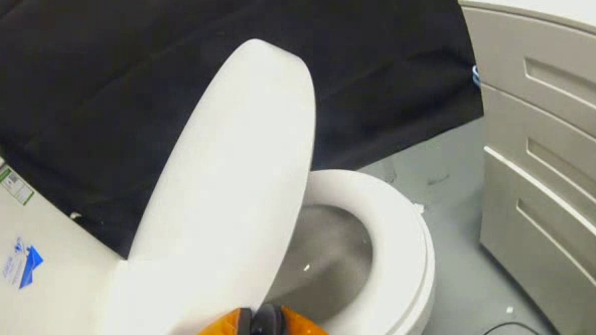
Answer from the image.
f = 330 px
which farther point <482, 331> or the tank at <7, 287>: point <482, 331>
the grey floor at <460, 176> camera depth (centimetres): 92.3
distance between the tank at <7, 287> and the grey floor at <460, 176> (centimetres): 109.3
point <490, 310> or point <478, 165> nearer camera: point <490, 310>
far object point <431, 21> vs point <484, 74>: point <431, 21>
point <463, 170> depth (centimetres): 93.5
